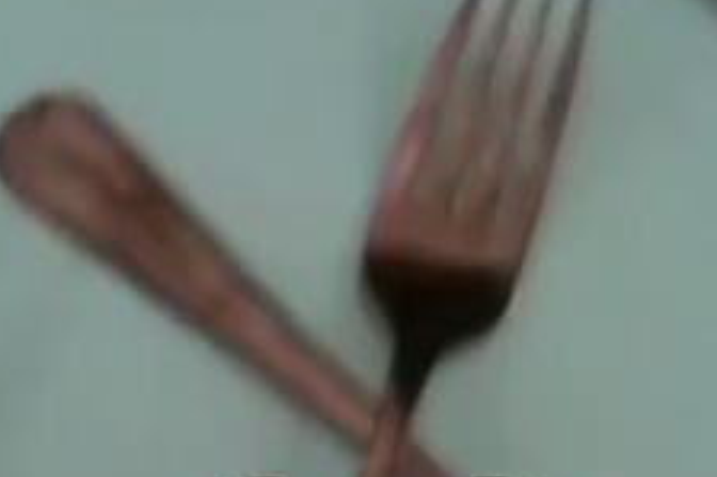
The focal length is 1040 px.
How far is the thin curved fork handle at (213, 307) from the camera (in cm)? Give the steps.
Real size ≈ 7.8 cm
Endpoints: (15, 109), (343, 437)
Size in the image = √((343 - 15)² + (437 - 109)²) = 464 px
Distance from the camera = focal length × real size / size in the image = 1040 × 7.8 / 464 = 17.5 cm
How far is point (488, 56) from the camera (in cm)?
18.3
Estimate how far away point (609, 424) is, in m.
0.16
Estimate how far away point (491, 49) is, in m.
0.18
